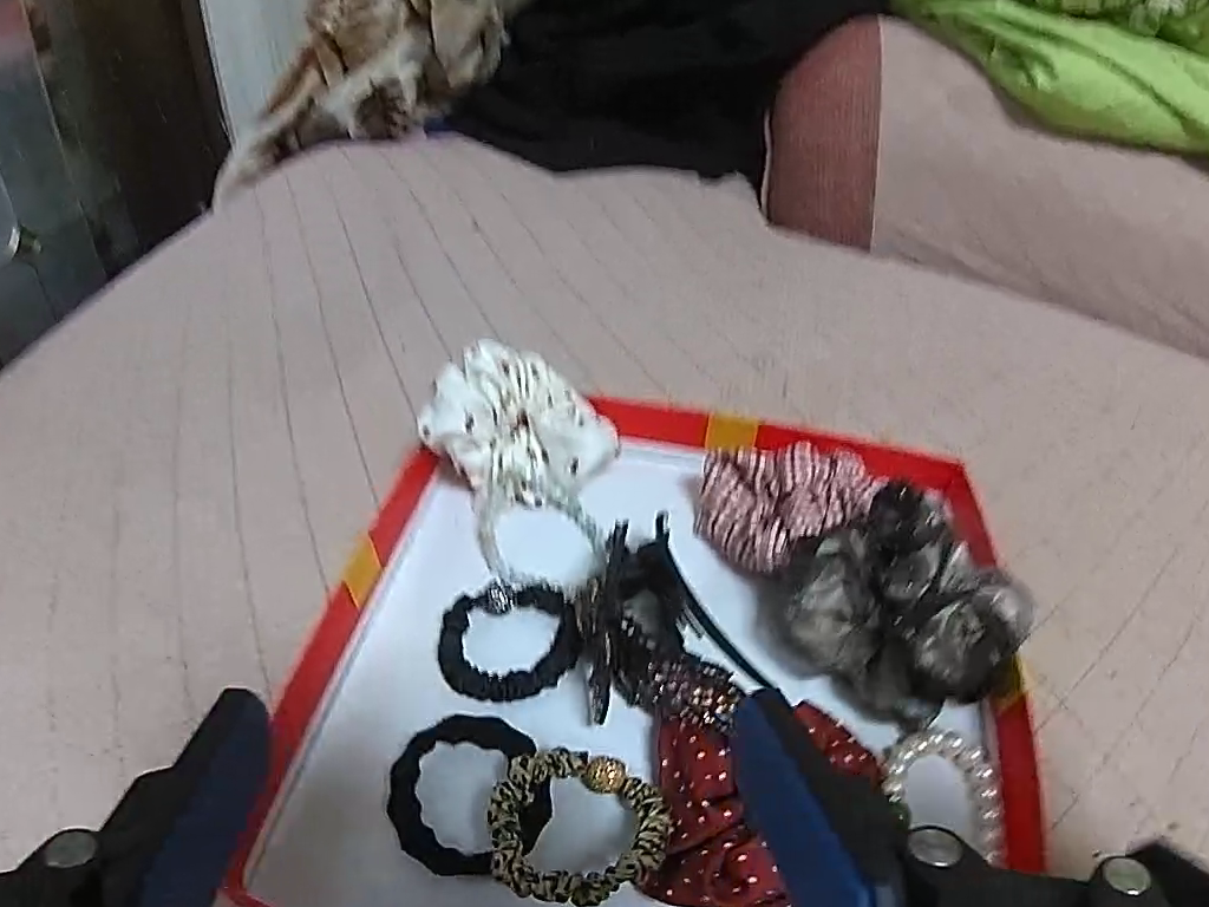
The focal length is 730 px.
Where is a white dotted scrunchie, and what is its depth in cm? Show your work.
Pixel: (515, 418)
Opposite edges: (467, 483), (599, 414)
Apparent size = sqrt((599 - 467)^2 + (483 - 414)^2) = 149 px
Real size: about 6.9 cm
Depth = focal length * real size / apparent size = 730 * 6.9 / 149 = 33.8 cm
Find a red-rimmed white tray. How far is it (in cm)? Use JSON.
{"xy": [324, 650], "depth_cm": 26.0}
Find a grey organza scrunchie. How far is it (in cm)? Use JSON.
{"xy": [900, 601], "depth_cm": 22.7}
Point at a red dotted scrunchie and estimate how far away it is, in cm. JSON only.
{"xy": [716, 820], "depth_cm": 19.5}
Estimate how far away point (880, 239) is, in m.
0.565
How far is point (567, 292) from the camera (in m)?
0.492
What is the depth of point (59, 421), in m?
0.432
